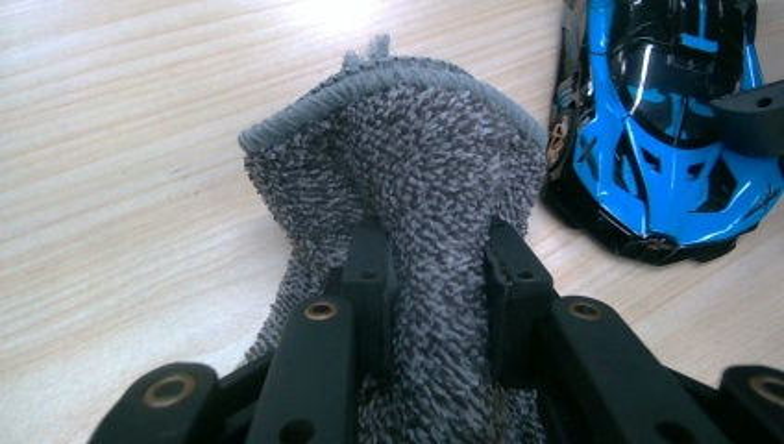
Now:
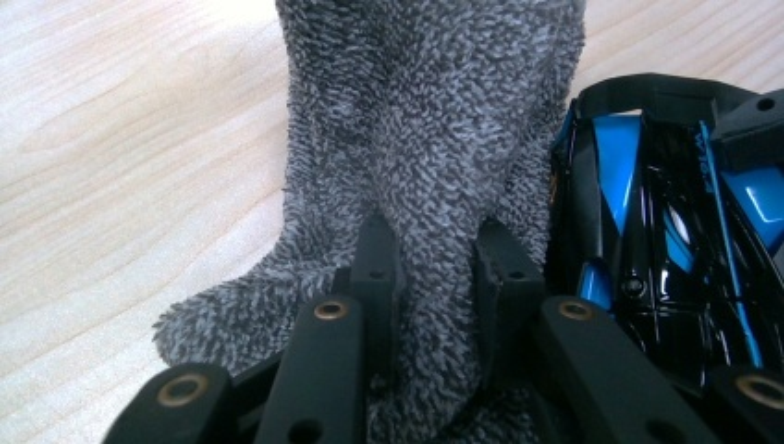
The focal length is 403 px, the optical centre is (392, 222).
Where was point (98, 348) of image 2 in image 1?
[266, 20]
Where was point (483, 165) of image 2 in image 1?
moved
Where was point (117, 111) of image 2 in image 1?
out of view
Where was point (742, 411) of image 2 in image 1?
on the gripper
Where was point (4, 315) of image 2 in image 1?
out of view
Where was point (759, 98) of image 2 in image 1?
moved
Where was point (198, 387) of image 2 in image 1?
on the gripper
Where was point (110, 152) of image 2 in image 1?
out of view
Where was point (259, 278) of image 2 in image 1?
out of view
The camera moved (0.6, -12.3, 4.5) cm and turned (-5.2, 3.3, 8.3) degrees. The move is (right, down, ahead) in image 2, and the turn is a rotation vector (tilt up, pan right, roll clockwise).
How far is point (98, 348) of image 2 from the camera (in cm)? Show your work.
In image 1: (266, 20)
Lens distortion: small
With the camera's turn undone = (266, 20) rotated by (5.2, -3.3, -8.3) degrees = (200, -9)
Parallax in y = -9 - 348 = -357 px
Pixels from centre = -9 - 222 = -231 px
Depth = (focal length * move down - pixels from centre * move ahead) / parallax = (403 * (-12.3) - (-231) * 4.5) / (-357) = (-4956.9 - (-1039.5)) / (-357) = -3917.4 / (-357) = 11.0 cm
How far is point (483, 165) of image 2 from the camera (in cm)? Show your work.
In image 1: it moved, so can't triangulate
Depth by eye: about 7.8 cm
